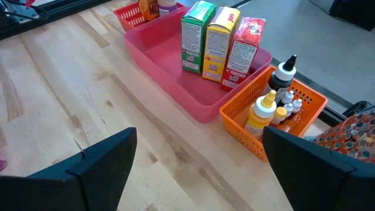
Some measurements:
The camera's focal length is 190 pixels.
Seen from the wrist camera, the orange bin at (243, 136) is offset from the fingertips by 3.1 in right.
The distance between the lens and the orange bin at (243, 136) is 11.6 in.
